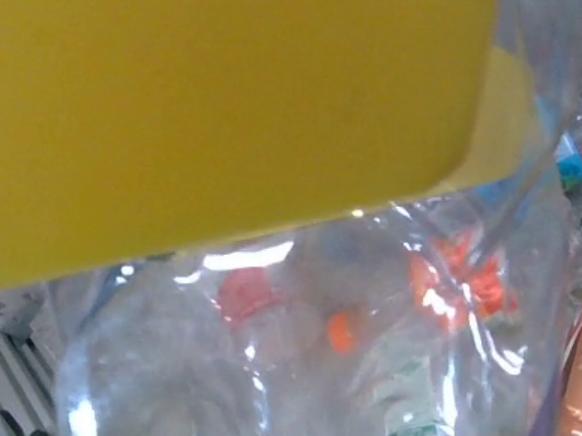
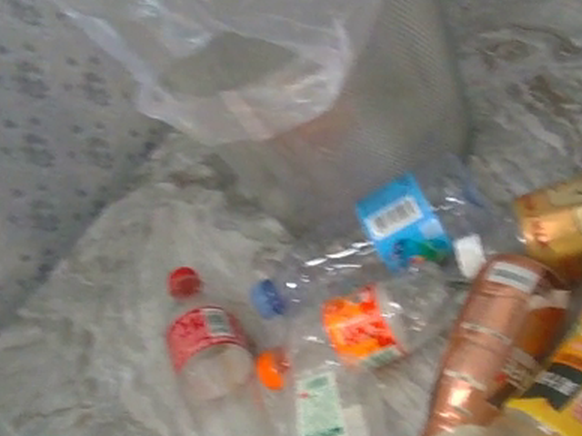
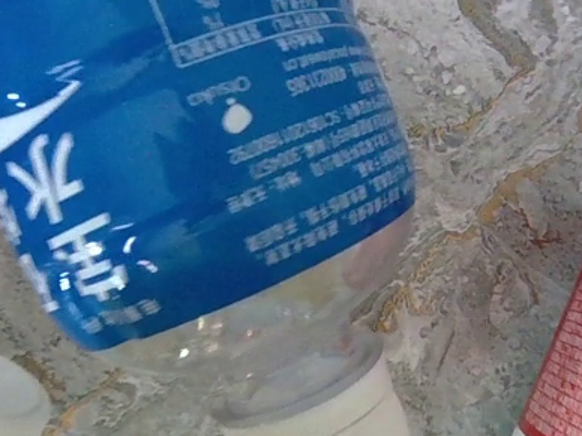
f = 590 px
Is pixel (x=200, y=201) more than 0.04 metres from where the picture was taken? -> Yes.
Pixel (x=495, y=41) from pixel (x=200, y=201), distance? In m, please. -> 0.099
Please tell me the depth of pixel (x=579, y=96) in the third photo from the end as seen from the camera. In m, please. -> 0.309
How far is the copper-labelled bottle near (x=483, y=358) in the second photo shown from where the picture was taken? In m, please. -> 0.335
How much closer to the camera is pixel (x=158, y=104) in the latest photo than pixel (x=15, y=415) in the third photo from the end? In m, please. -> 0.517
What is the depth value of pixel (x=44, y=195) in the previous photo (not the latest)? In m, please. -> 0.784
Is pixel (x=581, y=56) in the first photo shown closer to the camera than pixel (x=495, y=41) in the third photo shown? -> No.
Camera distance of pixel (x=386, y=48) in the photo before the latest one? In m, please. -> 0.407
